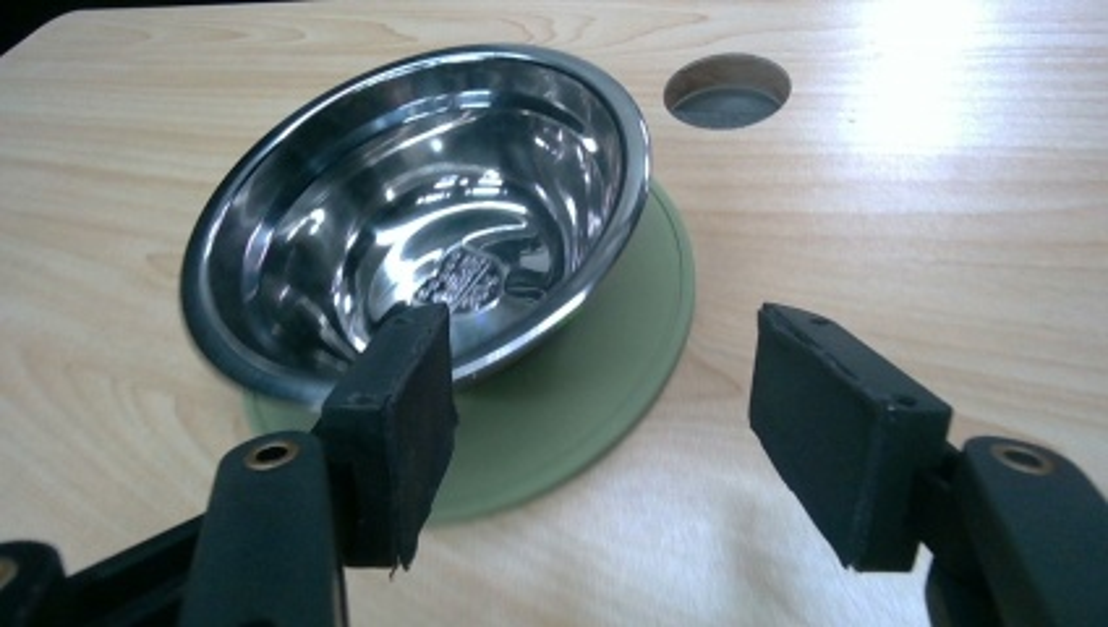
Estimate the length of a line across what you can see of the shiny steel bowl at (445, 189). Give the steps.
True size ≈ 13.2 cm
Edge pixels: (186, 257), (646, 186)
Apparent size = √((646 − 186)² + (257 − 186)²) = 465 px
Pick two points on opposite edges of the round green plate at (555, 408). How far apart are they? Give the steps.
True size ≈ 11.0 cm
Edge pixels: (436, 521), (692, 256)
Apparent size = √((692 − 436)² + (521 − 256)²) = 368 px
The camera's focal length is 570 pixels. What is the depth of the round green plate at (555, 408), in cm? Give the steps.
Distance from the camera = focal length × true size ÷ apparent size = 570 × 11.0 ÷ 368 = 17.0 cm
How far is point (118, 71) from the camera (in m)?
0.380
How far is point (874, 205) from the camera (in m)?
0.184
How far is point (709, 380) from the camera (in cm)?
16.2
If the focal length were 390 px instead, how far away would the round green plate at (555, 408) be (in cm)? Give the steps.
Distance from the camera = focal length × true size ÷ apparent size = 390 × 11.0 ÷ 368 = 11.7 cm
